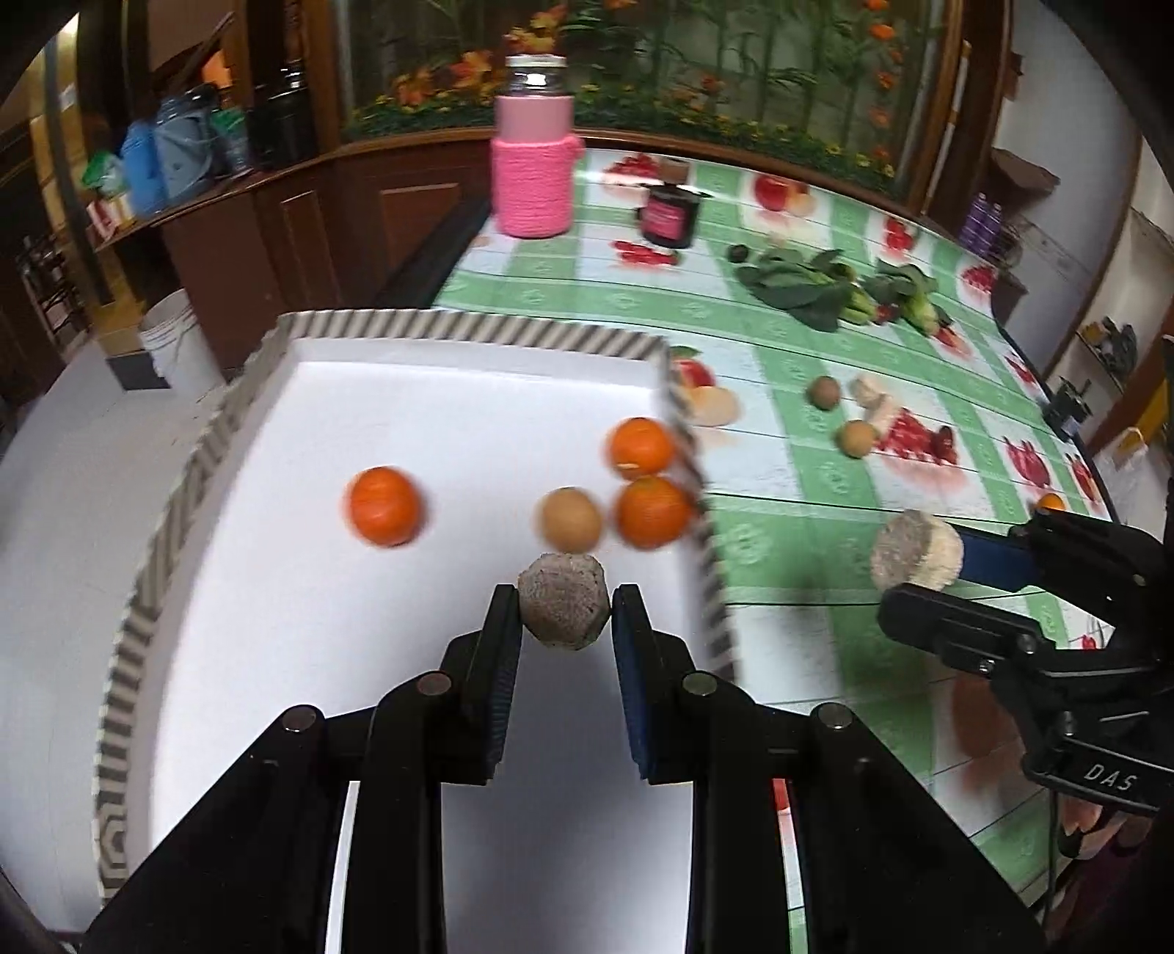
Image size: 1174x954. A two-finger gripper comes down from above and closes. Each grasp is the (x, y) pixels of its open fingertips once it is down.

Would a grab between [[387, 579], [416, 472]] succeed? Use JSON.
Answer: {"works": true}

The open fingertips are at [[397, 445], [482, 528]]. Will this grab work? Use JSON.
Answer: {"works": false, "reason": "slips"}

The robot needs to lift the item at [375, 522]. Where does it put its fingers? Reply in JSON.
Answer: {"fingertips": [[331, 544], [444, 497]]}

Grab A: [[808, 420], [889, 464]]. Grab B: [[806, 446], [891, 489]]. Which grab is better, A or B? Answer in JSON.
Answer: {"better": "A", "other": "misses"}

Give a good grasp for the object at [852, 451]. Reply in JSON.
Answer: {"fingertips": [[849, 419], [851, 481]]}

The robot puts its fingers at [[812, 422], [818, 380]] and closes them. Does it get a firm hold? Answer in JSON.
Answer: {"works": true}

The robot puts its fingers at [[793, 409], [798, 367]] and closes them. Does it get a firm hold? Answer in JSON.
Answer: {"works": false, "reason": "slips"}

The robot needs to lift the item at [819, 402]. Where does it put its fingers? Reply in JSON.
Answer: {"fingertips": [[793, 387], [845, 417]]}

